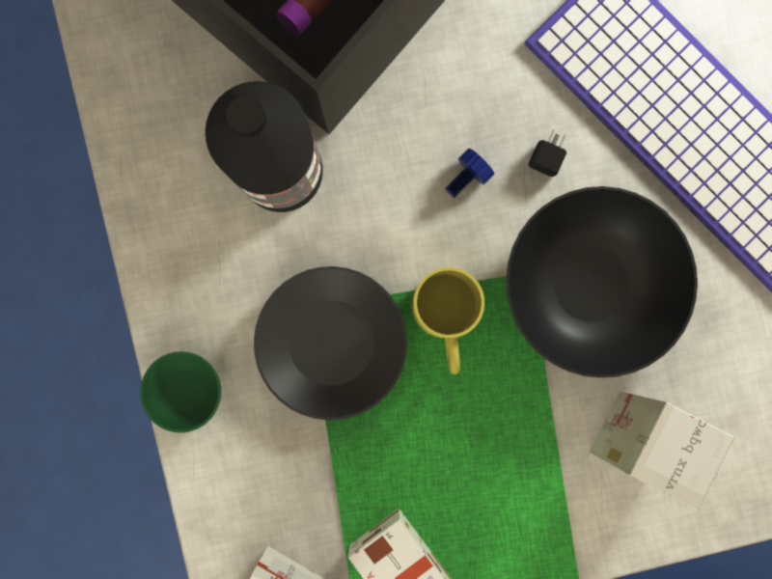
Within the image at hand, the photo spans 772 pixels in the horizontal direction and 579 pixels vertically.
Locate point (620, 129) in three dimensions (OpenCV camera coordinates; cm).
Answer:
(24.3, -16.6, 121.9)

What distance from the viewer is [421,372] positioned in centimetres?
122.1

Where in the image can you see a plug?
(548, 156)

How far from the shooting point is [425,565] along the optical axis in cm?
114.1

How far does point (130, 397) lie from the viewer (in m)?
2.088

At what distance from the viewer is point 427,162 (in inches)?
48.50

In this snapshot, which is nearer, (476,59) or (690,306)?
(690,306)

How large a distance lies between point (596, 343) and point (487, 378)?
4.65 inches

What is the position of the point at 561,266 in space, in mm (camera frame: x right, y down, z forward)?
(182, -24, 1221)

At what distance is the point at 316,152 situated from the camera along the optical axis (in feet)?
3.644

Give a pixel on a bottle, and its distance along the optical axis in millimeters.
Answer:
(264, 146), 957 millimeters

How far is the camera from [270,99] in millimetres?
966

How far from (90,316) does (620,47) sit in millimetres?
1202

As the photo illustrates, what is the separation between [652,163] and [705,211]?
0.244 ft

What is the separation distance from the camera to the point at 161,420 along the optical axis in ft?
3.937

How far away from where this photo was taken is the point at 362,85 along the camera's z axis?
1.186m

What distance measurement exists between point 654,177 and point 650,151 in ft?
0.099
